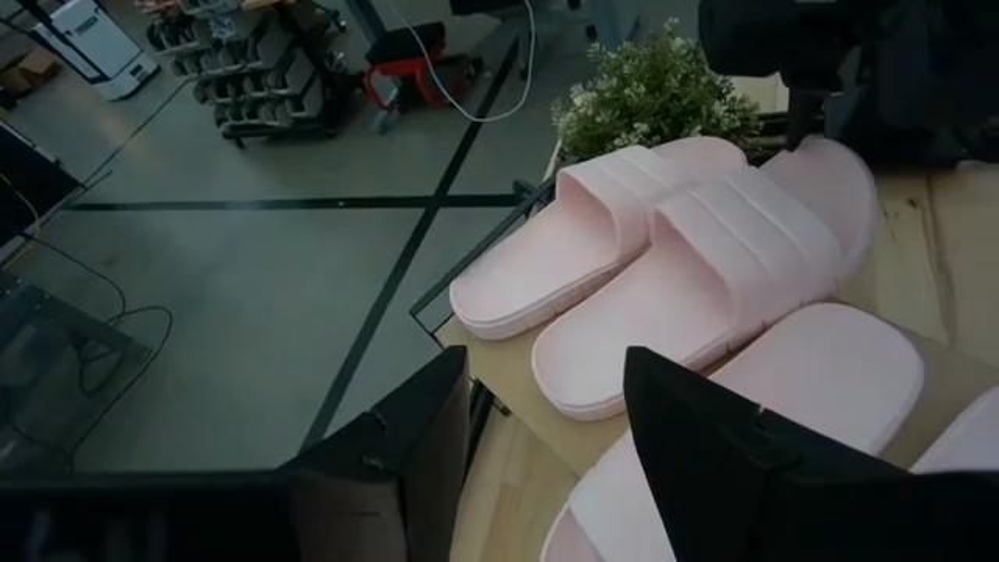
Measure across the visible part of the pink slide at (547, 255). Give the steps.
True size ≈ 23.4 cm
Edge pixels: (465, 324), (687, 139)
Size in pixels = √((687 − 465)² + (324 − 139)²) = 289 px
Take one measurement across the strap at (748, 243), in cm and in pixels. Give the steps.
True size ≈ 10.0 cm
Edge pixels: (695, 190), (807, 302)
Size in pixels = √((807 − 695)² + (302 − 190)²) = 158 px
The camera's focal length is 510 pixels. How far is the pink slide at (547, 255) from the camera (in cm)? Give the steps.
Depth = focal length × true size / size in pixels = 510 × 23.4 / 289 = 41.3 cm
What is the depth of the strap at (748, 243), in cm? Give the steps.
Depth = focal length × true size / size in pixels = 510 × 10.0 / 158 = 32.3 cm
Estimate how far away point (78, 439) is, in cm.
209.7
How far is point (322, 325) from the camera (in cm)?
197.8
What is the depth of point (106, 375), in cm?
228.4
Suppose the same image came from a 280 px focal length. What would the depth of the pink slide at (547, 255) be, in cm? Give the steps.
Depth = focal length × true size / size in pixels = 280 × 23.4 / 289 = 22.7 cm
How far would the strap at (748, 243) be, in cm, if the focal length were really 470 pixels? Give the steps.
Depth = focal length × true size / size in pixels = 470 × 10.0 / 158 = 29.7 cm
